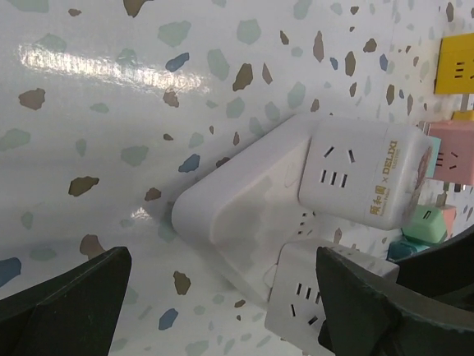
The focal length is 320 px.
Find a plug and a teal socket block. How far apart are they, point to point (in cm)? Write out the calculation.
Plug: pixel (364, 172), depth ≈ 17.5 cm
Teal socket block: pixel (426, 229), depth ≈ 34.9 cm
Difference in the image plane ≈ 14.6 cm
Depth difference = 34.9 - 17.5 = 17.4 cm
Distance = √(difference in the image plane² + depth difference²) = √(14.6² + 17.4²) = 22.7 cm
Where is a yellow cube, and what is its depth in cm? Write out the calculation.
Pixel: (468, 55)
Opposite edges: (466, 34), (466, 93)
Size in pixels = 93 - 34 = 59 px
Real size ≈ 5.7 cm
Depth = focal length · real size / size in pixels = 320 · 5.7 / 59 = 30.9 cm
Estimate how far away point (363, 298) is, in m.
0.10
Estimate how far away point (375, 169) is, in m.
0.17
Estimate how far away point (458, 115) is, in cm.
38.6
